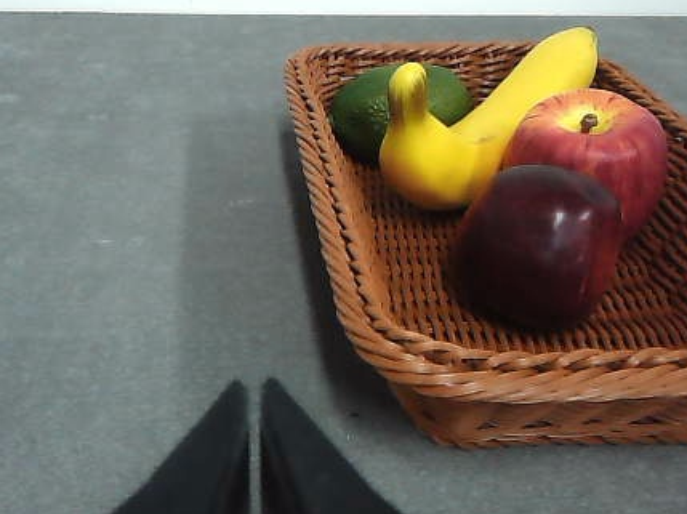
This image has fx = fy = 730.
- Suppose the plum stays put and the green fruit at column 372, row 106 is blown away from it. Would the green fruit at column 372, row 106 drift to the right in the photo?
- No.
- If you covered the half of the photo that doesn't show the plum, which half would stay visible, right or left?
- Right.
- Between the claim that the red apple is further left than the yellow banana and the claim that the yellow banana is further left than the red apple, which is mistaken, the second claim or the first claim?
- The first claim.
- Once the photo is flipped left to right, which side of the frame holds the red apple, right or left?
- Left.
- If the items were numbered upward starting from the bottom of the picture, which of the red apple or the plum gets the larger number?
- The red apple.
- From the camera's view, which way should the green fruit at column 372, row 106 be slid if it is meant to get closer to the yellow banana sideways: right or left?
- Right.
